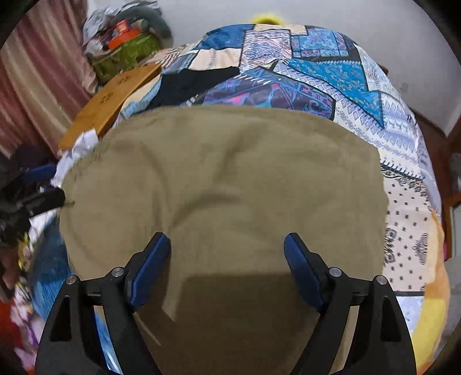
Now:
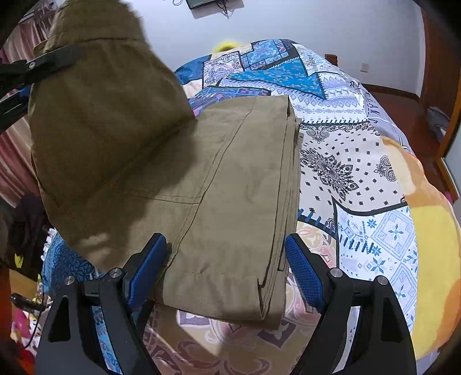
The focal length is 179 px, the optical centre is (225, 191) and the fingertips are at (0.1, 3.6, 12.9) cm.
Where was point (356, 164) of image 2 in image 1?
[400, 232]
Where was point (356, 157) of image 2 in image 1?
[403, 224]
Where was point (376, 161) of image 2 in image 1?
[418, 236]
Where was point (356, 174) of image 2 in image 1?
[397, 244]
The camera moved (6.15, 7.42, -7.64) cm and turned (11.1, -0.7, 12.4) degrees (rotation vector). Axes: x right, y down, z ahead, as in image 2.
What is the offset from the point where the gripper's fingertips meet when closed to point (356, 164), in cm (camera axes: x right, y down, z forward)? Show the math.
In image 1: (400, 232)
Lens distortion: too large to triangulate
Depth by eye: about 22.1 cm
Right of the camera: about 20.4 cm
Down from the camera: about -4.2 cm
Offset = (right, down, depth) - fingertips = (20.4, -4.2, 22.1) - (0.1, 3.6, 12.9) = (20.3, -7.8, 9.2) cm
Is that point where the fingertips would close? no
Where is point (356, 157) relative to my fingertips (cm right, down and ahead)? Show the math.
In image 1: (403, 224)
Lens distortion: too large to triangulate
Depth by eye: about 22.3 cm
Right of the camera: about 20.7 cm
Down from the camera: about -5.3 cm
Offset = (right, down, depth) - fingertips = (20.7, -5.3, 22.3) - (0.1, 3.6, 12.9) = (20.6, -8.9, 9.4) cm
Is that point where the fingertips would close? no
